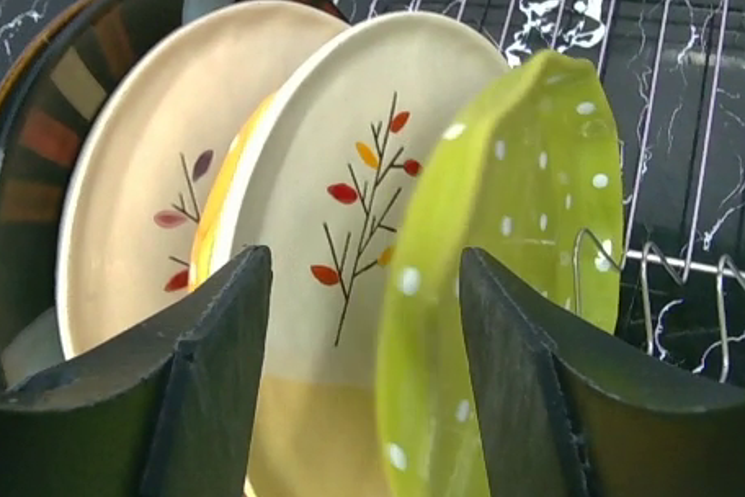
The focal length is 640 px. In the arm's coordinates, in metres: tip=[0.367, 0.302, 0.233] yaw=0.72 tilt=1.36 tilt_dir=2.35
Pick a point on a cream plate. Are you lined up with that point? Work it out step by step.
Cream plate: pixel (147, 164)
Where the gripper would land if lowered vertically: (400, 303)
Error right in the image ≈ -0.084 m
Error up in the image ≈ 0.054 m
Image right, in the arm's axes = (cos(yaw), sin(yaw)) = (cos(0.72), sin(0.72)) = (0.752, 0.659)
Image up, in the arm's axes = (-sin(yaw), cos(yaw)) = (-0.659, 0.752)
Move = error right × image right + error up × image up = -0.084 × (0.752, 0.659) + 0.054 × (-0.659, 0.752) = (-0.099, -0.015) m
Target = tip + move = (0.367, 0.302) + (-0.099, -0.015) = (0.268, 0.287) m
Distance to move = √((-0.099)² + (-0.015)²) = 0.100 m
Lined up (within 0.02 m)? 0.100 ≥ 0.02, so no
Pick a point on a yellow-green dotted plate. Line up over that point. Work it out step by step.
Yellow-green dotted plate: pixel (521, 174)
Where the gripper would land if lowered vertically: (400, 303)
Error right in the image ≈ 0.036 m
Error up in the image ≈ 0.052 m
Image right, in the arm's axes = (cos(yaw), sin(yaw)) = (cos(0.72), sin(0.72)) = (0.752, 0.659)
Image up, in the arm's axes = (-sin(yaw), cos(yaw)) = (-0.659, 0.752)
Move = error right × image right + error up × image up = 0.036 × (0.752, 0.659) + 0.052 × (-0.659, 0.752) = (-0.007, 0.063) m
Target = tip + move = (0.367, 0.302) + (-0.007, 0.063) = (0.360, 0.365) m
Distance to move = √((-0.007)² + 0.063²) = 0.063 m
Lined up to begin with (within 0.02 m)? 0.063 ≥ 0.02, so no
